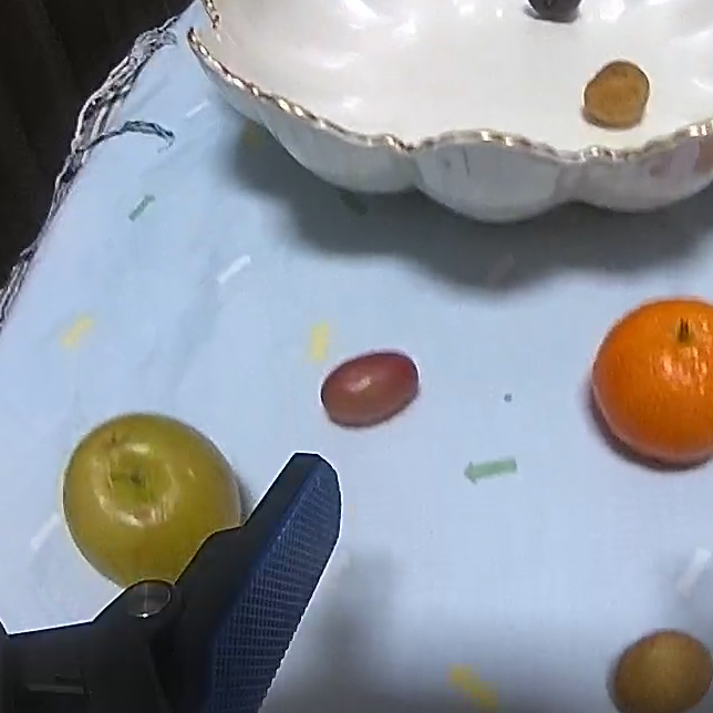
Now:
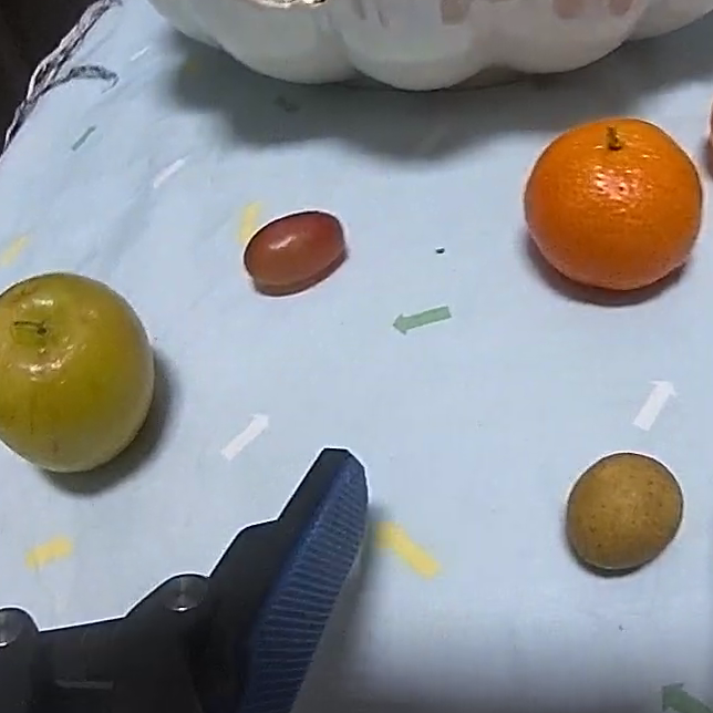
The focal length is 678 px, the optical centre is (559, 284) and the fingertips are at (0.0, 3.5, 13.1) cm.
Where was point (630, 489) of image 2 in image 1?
[671, 663]
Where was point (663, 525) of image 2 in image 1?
[694, 690]
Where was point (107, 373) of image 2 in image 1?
[203, 527]
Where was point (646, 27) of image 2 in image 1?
out of view
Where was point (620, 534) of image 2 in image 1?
[657, 696]
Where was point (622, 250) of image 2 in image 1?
[681, 430]
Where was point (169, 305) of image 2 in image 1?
[243, 424]
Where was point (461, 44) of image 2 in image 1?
[542, 194]
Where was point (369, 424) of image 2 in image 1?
[437, 565]
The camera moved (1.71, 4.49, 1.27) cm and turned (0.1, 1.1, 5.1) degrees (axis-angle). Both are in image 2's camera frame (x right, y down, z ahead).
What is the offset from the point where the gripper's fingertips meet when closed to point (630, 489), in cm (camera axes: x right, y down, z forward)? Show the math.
Match in image 1: (671, 663)
Lens distortion: too large to triangulate
Depth ≈ 12.1 cm
Right of the camera = (x − centre x) × depth ÷ focal length = (630 − 559) × 12.1 ÷ 678 = 1.3 cm
Down from the camera = (y − centre y) × depth ÷ focal length = (489 − 284) × 12.1 ÷ 678 = 3.7 cm
Offset = (right, down, depth) − fingertips = (1.3, 3.7, 12.1) − (0.0, 3.5, 13.1) = (1.3, 0.2, -1.0) cm
Would the fingertips close on that exact spot? yes
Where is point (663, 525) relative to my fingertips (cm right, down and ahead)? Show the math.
Match in image 1: (694, 690)
Lens distortion: too large to triangulate
Depth ≈ 12.0 cm
Right of the camera ≈ 1.9 cm
Down from the camera ≈ 4.5 cm
Offset = (right, down, depth) − fingertips = (1.9, 4.5, 12.0) − (0.0, 3.5, 13.1) = (1.9, 1.0, -1.1) cm
Would the fingertips close on that exact spot? yes
